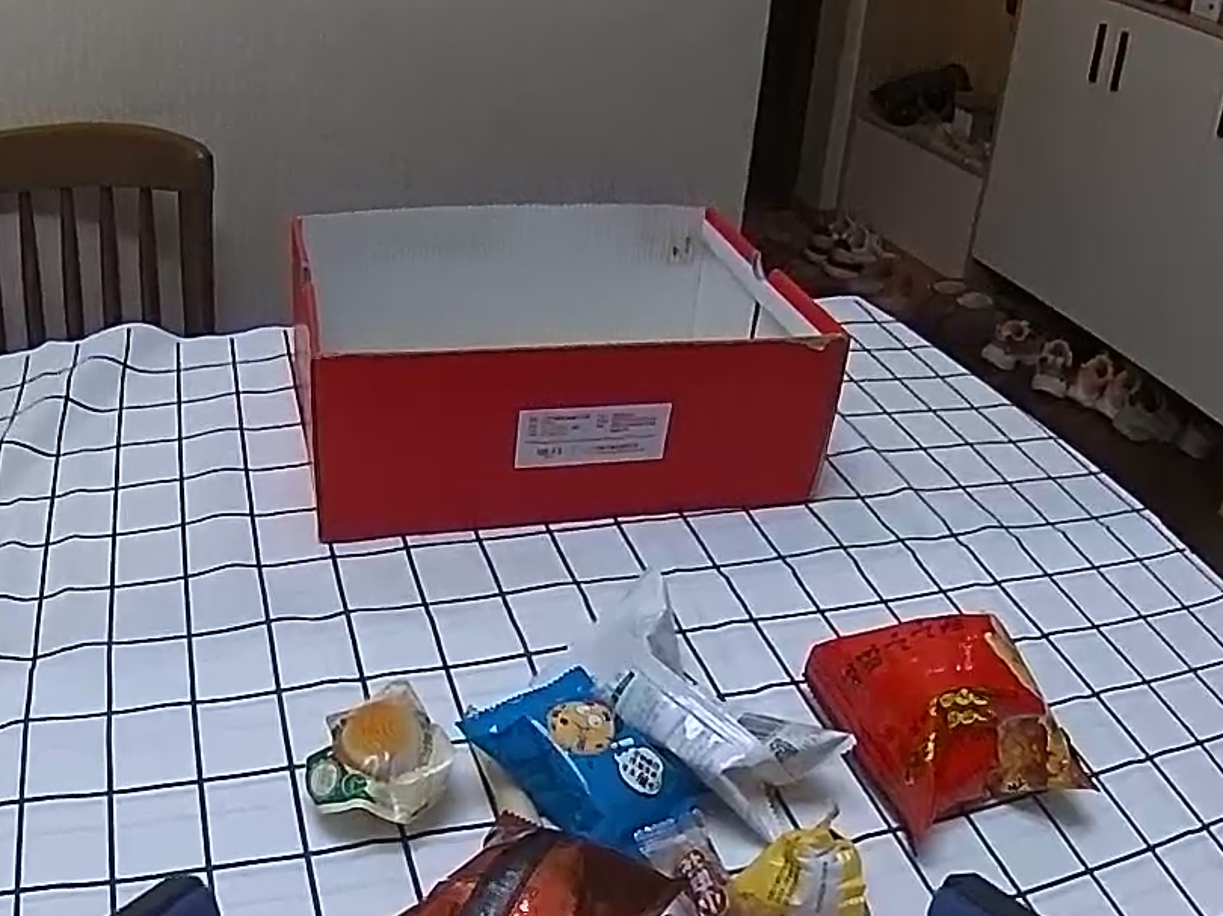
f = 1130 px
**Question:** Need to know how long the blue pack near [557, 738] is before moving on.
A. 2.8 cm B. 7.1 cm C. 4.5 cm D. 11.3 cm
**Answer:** B

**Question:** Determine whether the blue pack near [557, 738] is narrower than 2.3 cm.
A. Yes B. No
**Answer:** B

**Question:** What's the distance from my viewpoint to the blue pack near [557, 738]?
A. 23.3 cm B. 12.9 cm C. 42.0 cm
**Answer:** C

